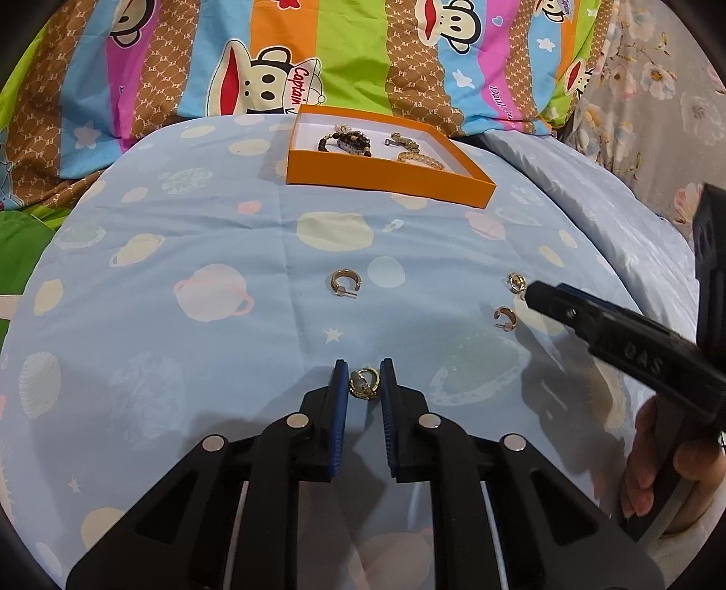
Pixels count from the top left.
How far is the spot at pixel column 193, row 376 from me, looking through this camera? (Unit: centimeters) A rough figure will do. 11 cm
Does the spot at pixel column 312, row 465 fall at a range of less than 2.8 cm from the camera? no
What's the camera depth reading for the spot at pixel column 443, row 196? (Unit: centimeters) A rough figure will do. 25 cm
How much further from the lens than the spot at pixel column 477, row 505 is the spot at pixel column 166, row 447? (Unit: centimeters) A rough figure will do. 4 cm
